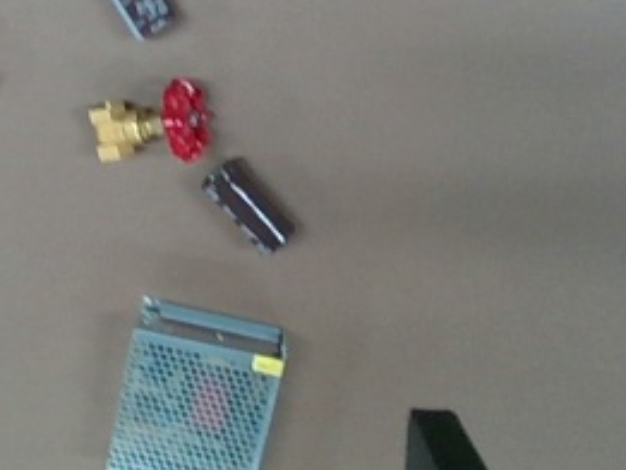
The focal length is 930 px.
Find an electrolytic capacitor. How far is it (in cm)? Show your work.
Pixel: (245, 205)
Edges: (215, 166), (289, 244)
Size in pixels = sqrt((289 - 215)^2 + (244 - 166)^2) = 108 px
Physical size ≈ 6.9 cm
Depth = focal length * physical size / size in pixels = 930 * 6.9 / 108 = 59.4 cm
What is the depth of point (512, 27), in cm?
58.0
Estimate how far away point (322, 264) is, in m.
0.620
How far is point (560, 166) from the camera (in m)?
0.595
